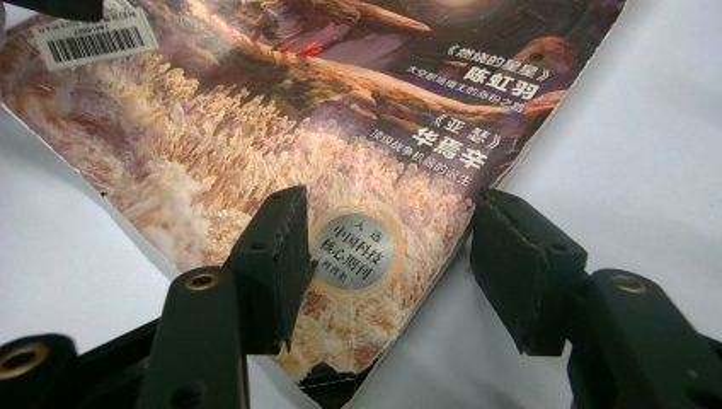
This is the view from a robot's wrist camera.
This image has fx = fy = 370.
The real-world width of the round silver seal at (351, 251) is close to 0.8 inches.
Checking the round silver seal at (351, 251) against the magazine at (208, 103), the farther from the camera turns out to be the magazine.
Going straight from the magazine at (208, 103) to the round silver seal at (351, 251) covers 3.4 inches.
